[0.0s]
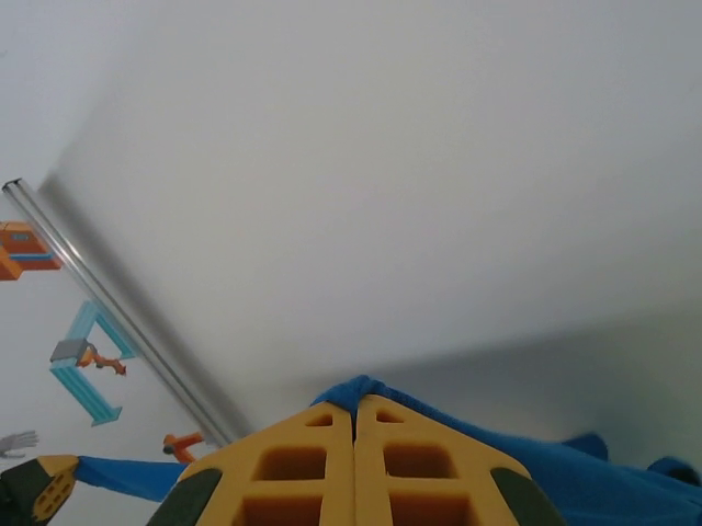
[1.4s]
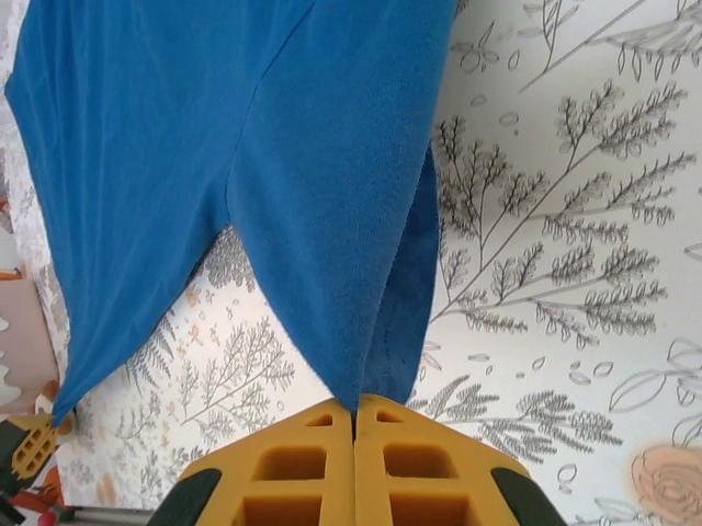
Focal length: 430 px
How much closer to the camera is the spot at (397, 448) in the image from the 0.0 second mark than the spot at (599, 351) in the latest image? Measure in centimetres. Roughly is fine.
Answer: 7
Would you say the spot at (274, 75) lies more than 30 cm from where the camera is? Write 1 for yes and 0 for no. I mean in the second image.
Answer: 0
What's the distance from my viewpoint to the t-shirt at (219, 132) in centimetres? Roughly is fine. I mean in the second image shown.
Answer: 27
